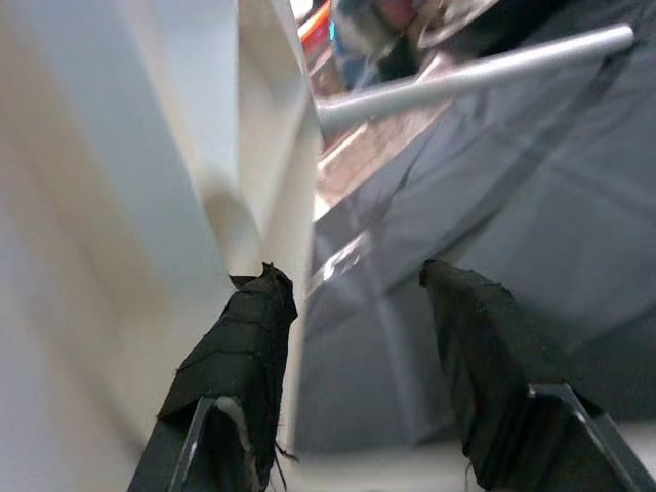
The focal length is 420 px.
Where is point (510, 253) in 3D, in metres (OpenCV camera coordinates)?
(0.187, 0.007, 0.429)

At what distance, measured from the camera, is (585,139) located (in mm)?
463

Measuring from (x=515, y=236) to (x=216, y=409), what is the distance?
17.30 inches

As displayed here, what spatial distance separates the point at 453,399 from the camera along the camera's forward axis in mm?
83

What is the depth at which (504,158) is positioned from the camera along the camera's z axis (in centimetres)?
57.3

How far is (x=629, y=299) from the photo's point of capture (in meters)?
0.290

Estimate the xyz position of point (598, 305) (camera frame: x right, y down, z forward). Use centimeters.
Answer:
(19.8, 4.4, 30.5)

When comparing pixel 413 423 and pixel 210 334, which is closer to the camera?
pixel 210 334

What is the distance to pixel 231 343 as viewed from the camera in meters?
0.069

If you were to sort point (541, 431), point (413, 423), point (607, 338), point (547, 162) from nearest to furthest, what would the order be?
point (541, 431), point (607, 338), point (413, 423), point (547, 162)

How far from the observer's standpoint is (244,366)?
0.065 meters

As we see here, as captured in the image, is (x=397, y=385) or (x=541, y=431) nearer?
(x=541, y=431)

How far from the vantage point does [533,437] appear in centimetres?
6.2

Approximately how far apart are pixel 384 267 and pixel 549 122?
0.976 feet

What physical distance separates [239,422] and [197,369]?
0.035 feet

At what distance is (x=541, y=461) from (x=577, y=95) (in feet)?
1.985

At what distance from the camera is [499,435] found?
6.6 centimetres

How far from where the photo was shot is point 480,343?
0.074 meters

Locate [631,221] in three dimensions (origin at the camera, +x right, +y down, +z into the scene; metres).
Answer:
(0.245, -0.020, 0.335)

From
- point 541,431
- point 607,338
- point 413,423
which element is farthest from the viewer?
point 413,423

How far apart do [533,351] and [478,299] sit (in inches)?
0.56

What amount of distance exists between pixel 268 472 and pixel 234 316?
0.029 m

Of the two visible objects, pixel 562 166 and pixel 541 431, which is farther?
pixel 562 166
